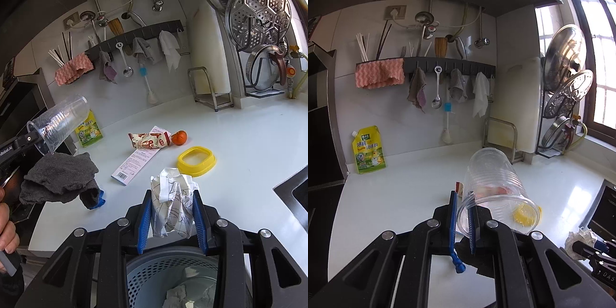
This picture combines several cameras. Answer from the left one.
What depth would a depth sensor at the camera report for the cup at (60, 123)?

Somewhere near 14.5 centimeters.

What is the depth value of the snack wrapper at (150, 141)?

Approximately 36.3 centimeters.

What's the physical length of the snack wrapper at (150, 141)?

It's 10.0 centimeters long.

